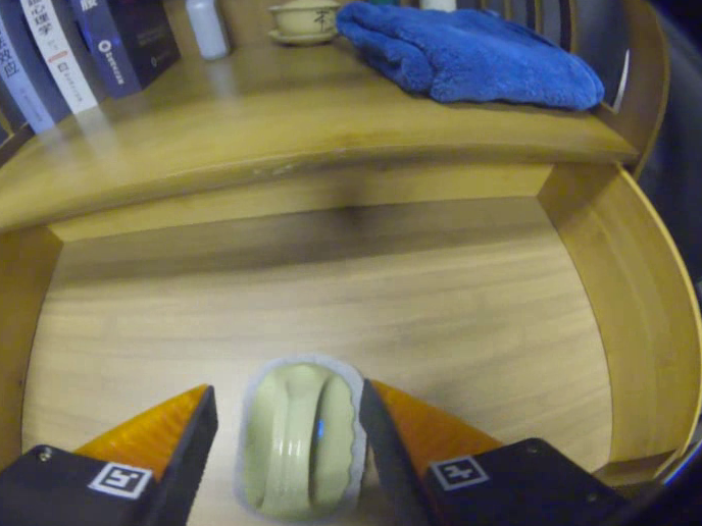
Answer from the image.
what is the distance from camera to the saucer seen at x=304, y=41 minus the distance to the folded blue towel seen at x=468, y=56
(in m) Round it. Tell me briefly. It's 0.13 m deeper.
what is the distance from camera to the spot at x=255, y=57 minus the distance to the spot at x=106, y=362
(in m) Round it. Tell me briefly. It's 0.08 m deeper.
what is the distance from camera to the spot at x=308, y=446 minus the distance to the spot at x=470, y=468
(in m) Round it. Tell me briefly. It's 0.07 m deeper.
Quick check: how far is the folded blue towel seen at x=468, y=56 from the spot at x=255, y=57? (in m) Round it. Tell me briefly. That's roughly 0.23 m.
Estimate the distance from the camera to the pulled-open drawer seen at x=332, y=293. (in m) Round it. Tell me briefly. 0.24 m, roughly.
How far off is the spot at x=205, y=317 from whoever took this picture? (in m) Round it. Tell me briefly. 0.22 m from the camera.
